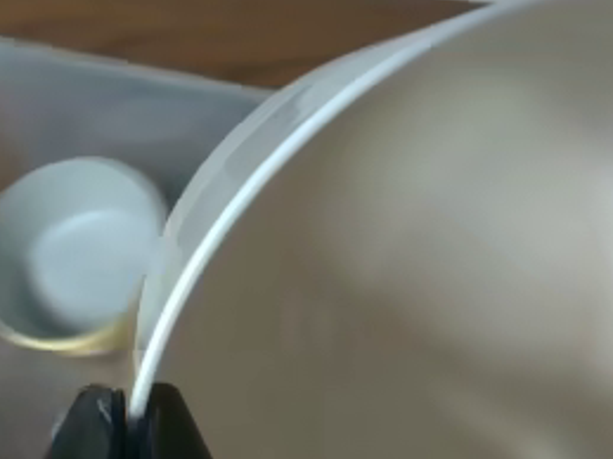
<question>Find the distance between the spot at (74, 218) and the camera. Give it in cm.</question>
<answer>The spot at (74, 218) sits about 47.8 cm away.</answer>
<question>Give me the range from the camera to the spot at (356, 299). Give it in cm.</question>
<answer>The camera is 14.0 cm from the spot at (356, 299).</answer>
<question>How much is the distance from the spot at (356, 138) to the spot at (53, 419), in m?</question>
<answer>Looks like 0.383 m.</answer>
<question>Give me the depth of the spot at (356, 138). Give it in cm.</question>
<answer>It's 12.3 cm away.</answer>
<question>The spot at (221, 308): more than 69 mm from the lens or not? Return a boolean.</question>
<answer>True</answer>
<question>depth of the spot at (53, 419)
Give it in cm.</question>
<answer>I'd say 44.8 cm.</answer>
